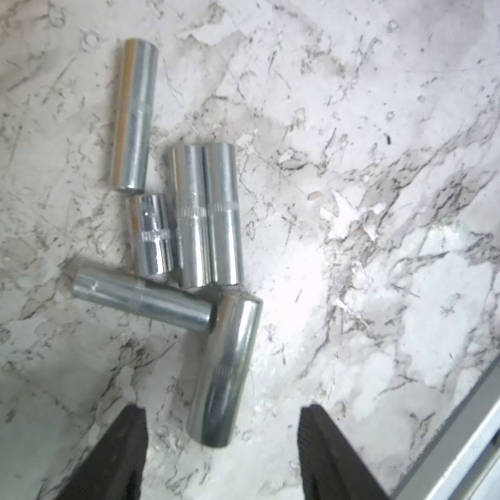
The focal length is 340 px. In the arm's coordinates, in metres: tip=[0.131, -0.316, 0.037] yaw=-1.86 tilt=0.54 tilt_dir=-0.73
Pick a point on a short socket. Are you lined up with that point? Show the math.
Short socket: at (153, 235)
Where the gripper would land: (203, 393)
Error right in the image ≈ -0.016 m
Error up in the image ≈ 0.049 m
Image right, in the arm's axes = (cos(yaw), sin(yaw)) = (cos(-1.86), sin(-1.86)) = (-0.285, -0.958)
Image up, in the arm's axes = (-sin(yaw), cos(yaw)) = (0.958, -0.285)
Move = error right × image right + error up × image up = -0.016 × (-0.285, -0.958) + 0.049 × (0.958, -0.285) = (0.052, 0.001) m
Goal = tip + move = (0.131, -0.316) + (0.052, 0.001) = (0.183, -0.315) m
Length of the move = √(0.052² + 0.001²) = 0.052 m
Lined up (within 0.02 m)? 0.052 ≥ 0.02, so no
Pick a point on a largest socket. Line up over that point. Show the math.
Largest socket: at (225, 366)
Where the gripper would land: (203, 393)
Error right in the image ≈ 0.008 m
Error up in the image ≈ 0.009 m
Image right, in the arm's axes = (cos(yaw), sin(yaw)) = (cos(-1.86), sin(-1.86)) = (-0.285, -0.958)
Image up, in the arm's axes = (-sin(yaw), cos(yaw)) = (0.958, -0.285)
Move = error right × image right + error up × image up = 0.008 × (-0.285, -0.958) + 0.009 × (0.958, -0.285) = (0.006, -0.010) m
Goal = tip + move = (0.131, -0.316) + (0.006, -0.010) = (0.137, -0.326) m
Length of the move = √(0.006² + (-0.010)²) = 0.012 m
Lined up before moving (within 0.02 m)? 0.012 < 0.02, so yes
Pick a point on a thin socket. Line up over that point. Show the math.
Thin socket: at (141, 304)
Where the gripper would land: (203, 393)
Error right in the image ≈ -0.020 m
Error up in the image ≈ 0.028 m
Image right, in the arm's axes = (cos(yaw), sin(yaw)) = (cos(-1.86), sin(-1.86)) = (-0.285, -0.958)
Image up, in the arm's axes = (-sin(yaw), cos(yaw)) = (0.958, -0.285)
Move = error right × image right + error up × image up = -0.020 × (-0.285, -0.958) + 0.028 × (0.958, -0.285) = (0.033, 0.011) m
Goal = tip + move = (0.131, -0.316) + (0.033, 0.011) = (0.164, -0.305) m
Length of the move = √(0.033² + 0.011²) = 0.035 m
Lined up before moving (within 0.02 m)? 0.035 ≥ 0.02, so no
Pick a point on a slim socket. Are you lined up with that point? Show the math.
Slim socket: at (134, 114)
Where the gripper would land: (203, 393)
Error right in the image ≈ -0.021 m
Error up in the image ≈ 0.085 m
Image right, in the arm's axes = (cos(yaw), sin(yaw)) = (cos(-1.86), sin(-1.86)) = (-0.285, -0.958)
Image up, in the arm's axes = (-sin(yaw), cos(yaw)) = (0.958, -0.285)
Move = error right × image right + error up × image up = -0.021 × (-0.285, -0.958) + 0.085 × (0.958, -0.285) = (0.087, -0.004) m
Goal = tip + move = (0.131, -0.316) + (0.087, -0.004) = (0.218, -0.320) m
Length of the move = √(0.087² + (-0.004)²) = 0.087 m
Lined up (within 0.02 m)? 0.087 ≥ 0.02, so no
